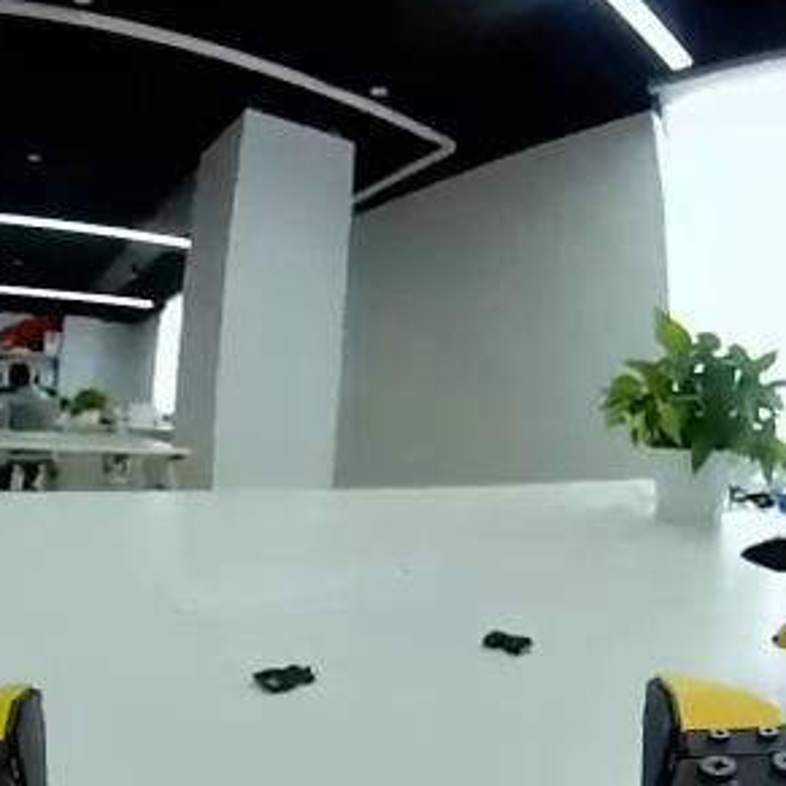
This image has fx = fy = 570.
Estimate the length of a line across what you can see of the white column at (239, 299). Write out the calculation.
Physical size ≈ 87.1 cm
Endpoints: (184, 296), (343, 306)
Apparent size = √((343 - 184)² + (306 - 296)²) = 159 px
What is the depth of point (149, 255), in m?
5.15
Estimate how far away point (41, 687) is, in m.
0.24
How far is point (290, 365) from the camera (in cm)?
290.2
